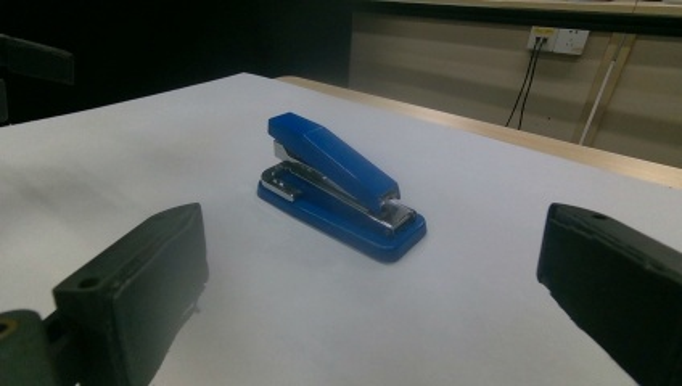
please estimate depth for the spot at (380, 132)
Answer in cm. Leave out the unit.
38.9
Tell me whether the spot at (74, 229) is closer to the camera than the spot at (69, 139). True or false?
true
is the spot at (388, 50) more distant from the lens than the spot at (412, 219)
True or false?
true
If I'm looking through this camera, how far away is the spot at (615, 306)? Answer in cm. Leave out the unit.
6.8
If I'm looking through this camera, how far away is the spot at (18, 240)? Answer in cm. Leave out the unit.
23.8
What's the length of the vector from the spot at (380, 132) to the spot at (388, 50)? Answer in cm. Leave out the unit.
130.5
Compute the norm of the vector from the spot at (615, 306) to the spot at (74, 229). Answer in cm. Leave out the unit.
30.2
